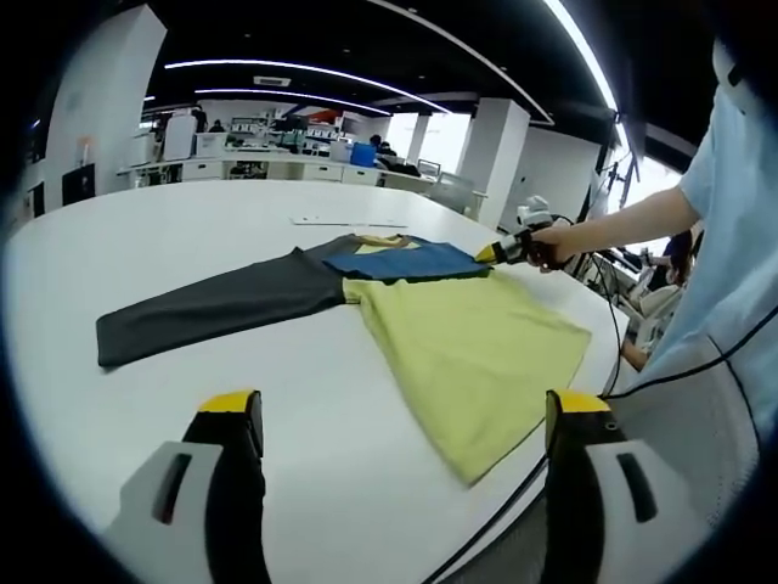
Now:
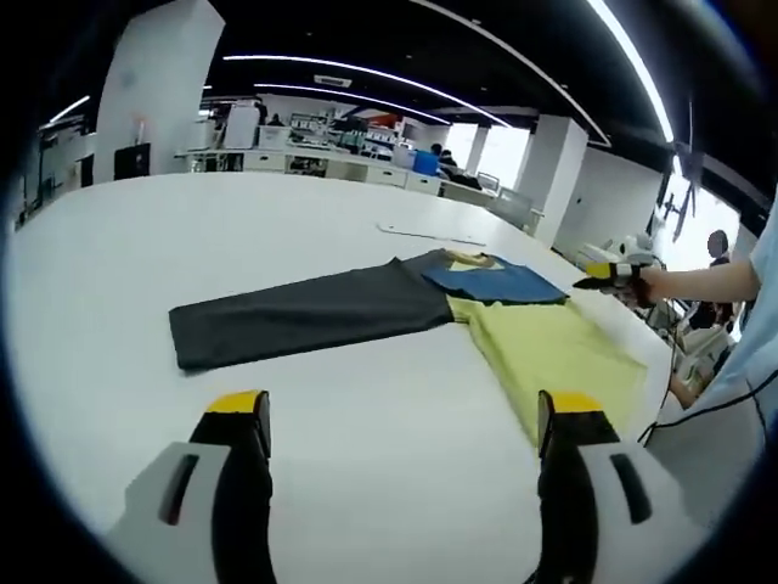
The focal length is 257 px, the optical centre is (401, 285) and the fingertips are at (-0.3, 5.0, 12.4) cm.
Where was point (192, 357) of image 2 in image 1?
[108, 356]
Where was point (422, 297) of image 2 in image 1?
[315, 282]
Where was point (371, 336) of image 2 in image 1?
[258, 323]
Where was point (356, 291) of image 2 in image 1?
[251, 283]
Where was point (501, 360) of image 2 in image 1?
[388, 337]
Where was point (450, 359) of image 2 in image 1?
[333, 340]
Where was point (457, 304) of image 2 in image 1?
[351, 286]
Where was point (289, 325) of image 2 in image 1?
[186, 320]
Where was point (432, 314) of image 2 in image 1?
[319, 297]
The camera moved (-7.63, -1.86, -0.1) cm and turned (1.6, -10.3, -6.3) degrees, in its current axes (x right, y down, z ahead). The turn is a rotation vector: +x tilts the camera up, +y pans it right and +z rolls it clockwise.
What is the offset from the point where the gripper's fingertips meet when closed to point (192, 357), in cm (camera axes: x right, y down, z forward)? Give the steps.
Match in image 1: (108, 356)
Lens distortion: large, but it mostly cancels out here
Corrected for the turn = (108, 356) rotated by (-1.6, 10.3, 6.3) degrees = (191, 326)
Parallax in y = 326 - 357 = -31 px
Pixels from centre = 326 - 285 = 41 px
Depth = (focal length × move down - pixels from centre × move ahead) / parallax = (257 × (-1.86) - 41 × (-0.1)) / (-31) = (-478.02 - (-4.1)) / (-31) = -473.92 / (-31) = 15.3 cm
Right of the camera ≈ -17.2 cm
Down from the camera ≈ 5.9 cm
From the fingertips = (right, down, depth) - fingertips = (-17.2, 5.9, 15.3) - (-0.3, 5.0, 12.4) = (-16.9, 0.9, 2.9) cm
If I closed now, would that point be between the fingertips? no
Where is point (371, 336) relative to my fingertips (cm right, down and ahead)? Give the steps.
Match in image 1: (258, 323)
Lens distortion: too large to triangulate
Estimated depth ≈ 24.4 cm
Right of the camera = (x - centre x) × depth / focal length = (371 - 401) × 24.4 / 257 = -2.8 cm
Down from the camera = (y - centre y) × depth / focal length = (336 - 285) × 24.4 / 257 = 4.8 cm
From the fingertips = (right, down, depth) - fingertips = (-2.8, 4.8, 24.4) - (-0.3, 5.0, 12.4) = (-2.5, -0.2, 12.0) cm
If I closed now, would that point be between the fingertips? no
